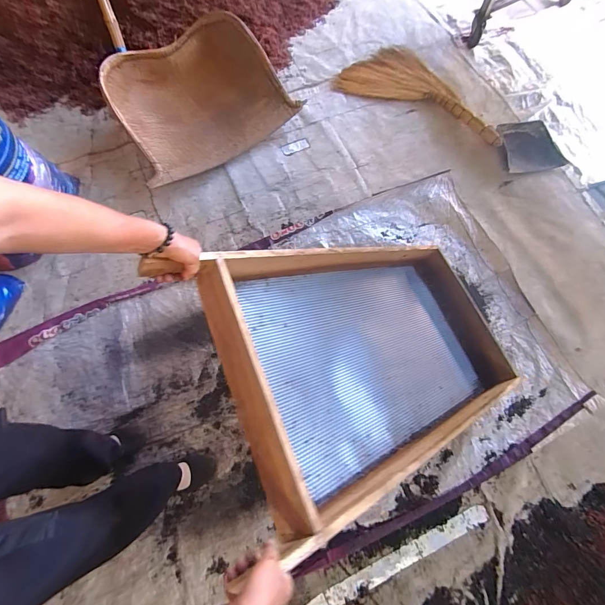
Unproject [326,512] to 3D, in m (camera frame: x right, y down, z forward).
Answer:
(0.040, 0.343, 0.562)

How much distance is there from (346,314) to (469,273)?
601 millimetres

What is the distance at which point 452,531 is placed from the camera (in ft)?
3.212

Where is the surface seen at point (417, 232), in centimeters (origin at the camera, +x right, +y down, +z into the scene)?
(44.2, -26.9, 127.7)

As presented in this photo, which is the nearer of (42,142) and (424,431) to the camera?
(424,431)

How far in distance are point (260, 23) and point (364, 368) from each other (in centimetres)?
157.9

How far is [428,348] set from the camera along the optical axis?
101.2 centimetres

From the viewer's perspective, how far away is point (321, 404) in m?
0.740

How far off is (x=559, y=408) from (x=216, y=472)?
1084 mm

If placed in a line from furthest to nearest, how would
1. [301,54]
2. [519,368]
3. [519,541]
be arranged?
[301,54] > [519,368] > [519,541]

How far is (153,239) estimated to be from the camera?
0.507 metres

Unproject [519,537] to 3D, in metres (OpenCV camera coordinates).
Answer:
(0.624, 0.672, 0.974)

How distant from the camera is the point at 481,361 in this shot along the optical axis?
105.0 cm

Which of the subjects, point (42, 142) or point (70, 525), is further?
point (42, 142)

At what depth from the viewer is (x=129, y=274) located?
1216 mm

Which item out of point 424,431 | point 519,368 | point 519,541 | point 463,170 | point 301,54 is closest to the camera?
point 424,431

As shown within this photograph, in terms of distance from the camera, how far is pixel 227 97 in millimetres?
1439

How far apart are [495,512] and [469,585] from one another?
0.202 meters

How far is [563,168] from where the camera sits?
4.276 ft

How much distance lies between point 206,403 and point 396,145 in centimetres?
123.0

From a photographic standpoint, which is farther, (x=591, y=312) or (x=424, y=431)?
(x=591, y=312)

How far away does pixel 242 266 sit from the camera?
2.252 ft

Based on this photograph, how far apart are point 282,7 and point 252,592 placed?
2.006 metres
